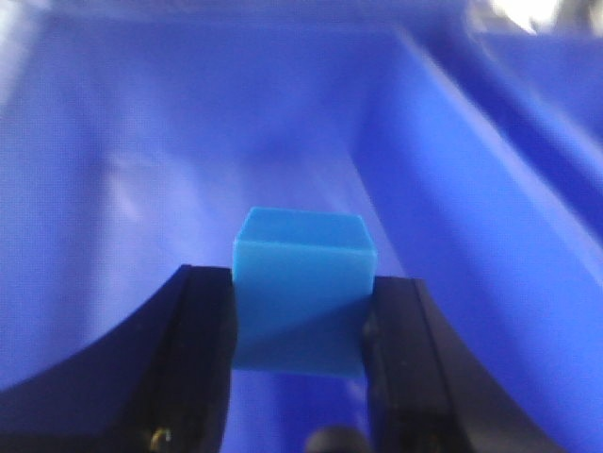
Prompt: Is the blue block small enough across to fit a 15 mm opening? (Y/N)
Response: N

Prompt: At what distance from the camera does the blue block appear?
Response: approximately 107 mm

